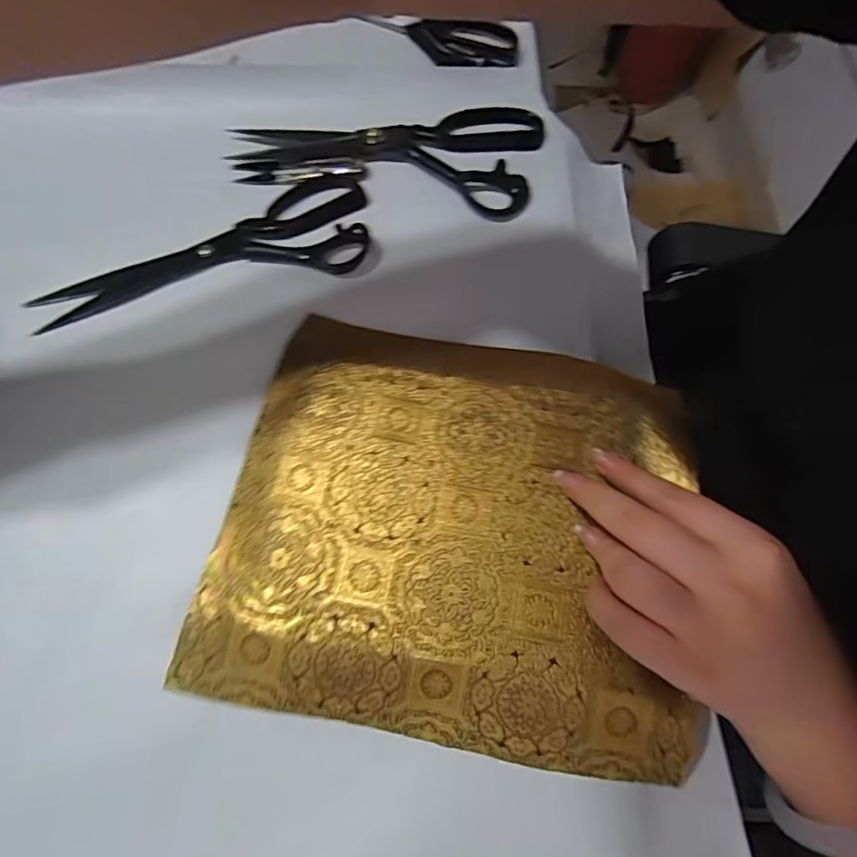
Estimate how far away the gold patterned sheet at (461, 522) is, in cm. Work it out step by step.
Edges: (184, 617), (707, 728)
Actual size across the line of sight ≈ 31.0 cm
Size in pixels = √((707 - 184)² + (728 - 617)²) = 535 px
Focal length ≈ 520 px
Depth = focal length × actual size / size in pixels = 520 × 31.0 / 535 = 30.1 cm
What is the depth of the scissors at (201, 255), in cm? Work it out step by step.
Edges: (26, 304), (370, 237)
Actual size across the line of sight ≈ 25.3 cm
Size in pixels = √((370 - 26)² + (304 - 237)²) = 350 px
Depth = focal length × actual size / size in pixels = 520 × 25.3 / 350 = 37.6 cm
